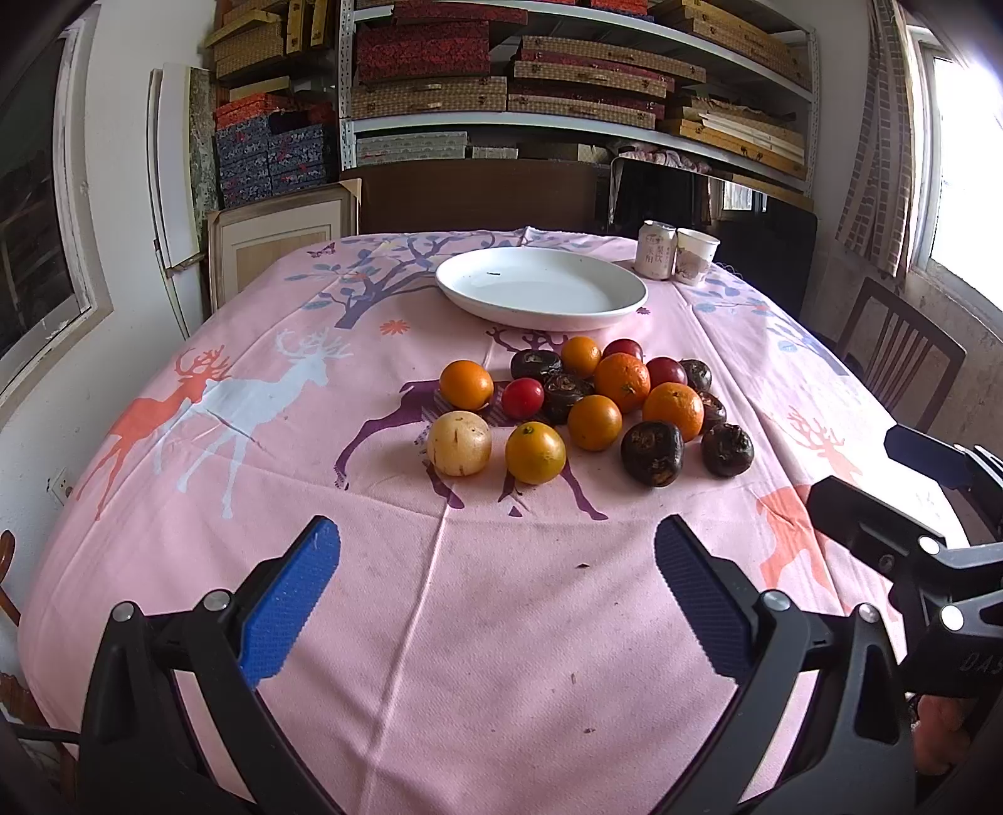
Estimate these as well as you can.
Operator: Would a 7 cm slot accommodate the pale yellow fruit widthwise?
Robot: yes
Operator: Next, the distance between the pink deer-print cloth at pixel (251,402) and the pale yellow fruit at pixel (459,444). (in centimeters)
Robot: 20.1 cm
Operator: For this image, determine the depth of the pale yellow fruit. (in centimeters)
Robot: 22.6 cm
Operator: Which has the larger depth value, the pink deer-print cloth or the white plate?
Robot: the white plate
